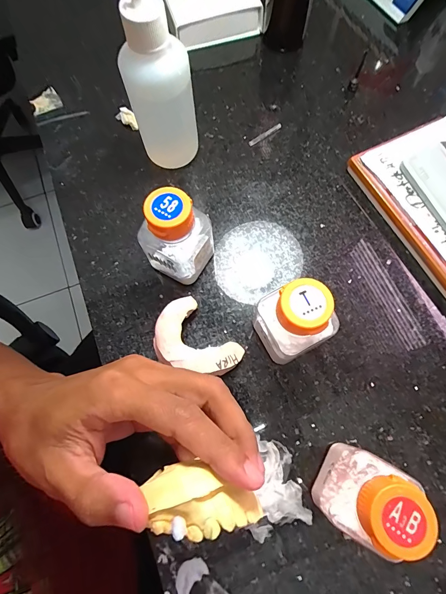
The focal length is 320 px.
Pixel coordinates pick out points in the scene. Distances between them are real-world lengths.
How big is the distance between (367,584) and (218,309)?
193mm

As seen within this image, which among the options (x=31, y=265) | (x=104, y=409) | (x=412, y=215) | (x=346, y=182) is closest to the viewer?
(x=104, y=409)

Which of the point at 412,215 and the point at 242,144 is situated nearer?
the point at 412,215

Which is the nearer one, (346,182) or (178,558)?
(178,558)

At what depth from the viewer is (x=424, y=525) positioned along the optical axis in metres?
0.142

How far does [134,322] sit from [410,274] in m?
0.219

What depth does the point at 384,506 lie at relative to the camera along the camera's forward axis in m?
0.145

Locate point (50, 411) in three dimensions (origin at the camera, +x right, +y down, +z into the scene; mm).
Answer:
(-90, 60, 169)

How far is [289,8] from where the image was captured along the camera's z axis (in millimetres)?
311

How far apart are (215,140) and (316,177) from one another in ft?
0.324

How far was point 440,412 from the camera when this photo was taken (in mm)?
222

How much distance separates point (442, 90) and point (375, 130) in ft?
0.831

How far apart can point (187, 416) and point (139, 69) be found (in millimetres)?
218

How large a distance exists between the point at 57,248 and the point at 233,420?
1460mm

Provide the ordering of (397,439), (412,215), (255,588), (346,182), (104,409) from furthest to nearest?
1. (346,182)
2. (412,215)
3. (397,439)
4. (255,588)
5. (104,409)

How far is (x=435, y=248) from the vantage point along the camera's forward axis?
0.241 m

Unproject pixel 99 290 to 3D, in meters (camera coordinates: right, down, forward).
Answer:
(-0.097, -0.005, 0.256)

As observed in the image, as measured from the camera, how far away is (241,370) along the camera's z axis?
0.766 ft

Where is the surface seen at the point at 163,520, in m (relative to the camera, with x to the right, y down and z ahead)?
(-0.025, 0.095, 0.138)

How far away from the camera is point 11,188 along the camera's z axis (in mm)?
1216

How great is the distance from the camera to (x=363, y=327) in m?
0.242

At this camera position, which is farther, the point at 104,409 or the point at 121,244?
the point at 121,244

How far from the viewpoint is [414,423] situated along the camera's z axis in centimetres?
22.0
